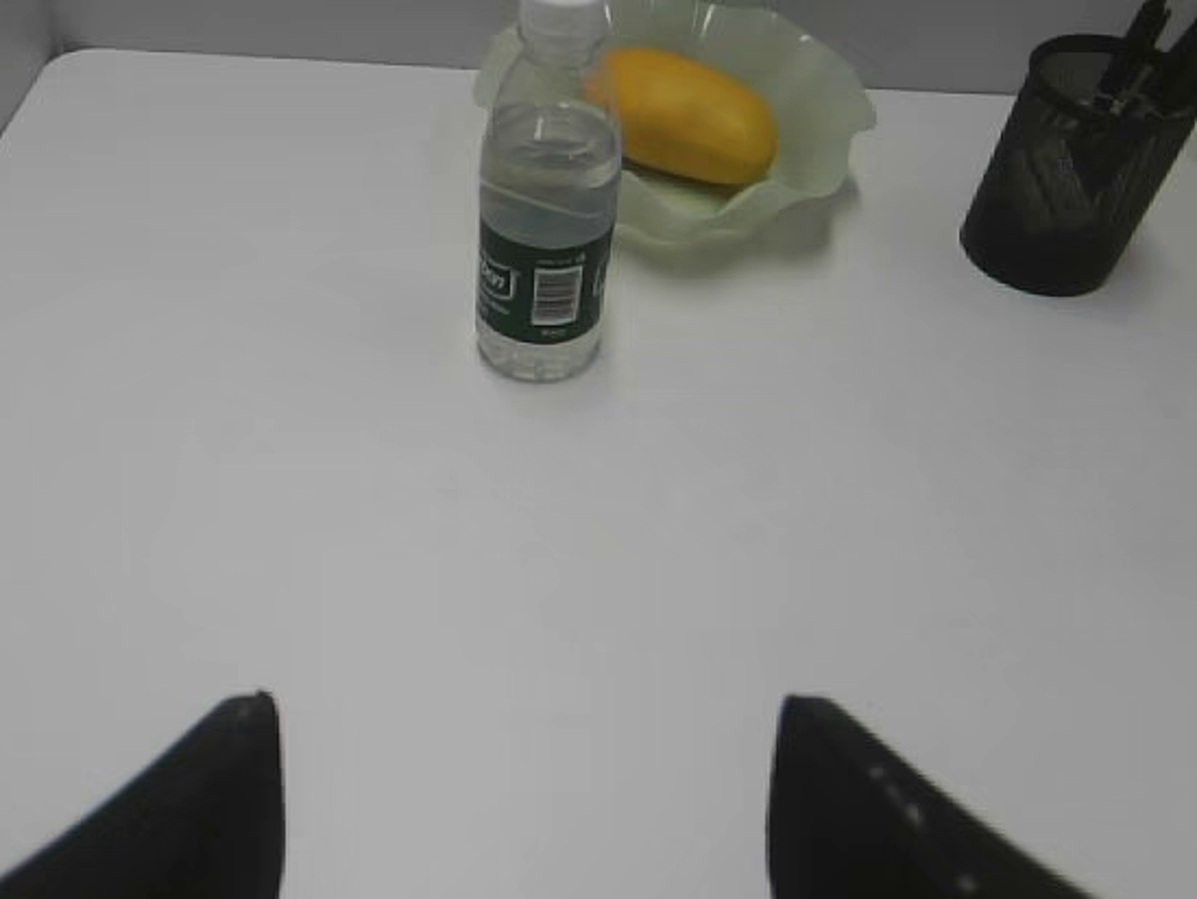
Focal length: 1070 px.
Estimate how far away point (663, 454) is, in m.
0.48
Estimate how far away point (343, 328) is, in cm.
52.4
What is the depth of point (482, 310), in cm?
49.1
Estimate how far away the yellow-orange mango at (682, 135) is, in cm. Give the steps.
True span ≈ 6.1 cm
Endpoints: (672, 176), (702, 65)
Span in the image = √((702 − 672)² + (176 − 65)²) = 115 px
Distance from the camera = focal length × true span / span in the image = 1070 × 6.1 / 115 = 56.8 cm
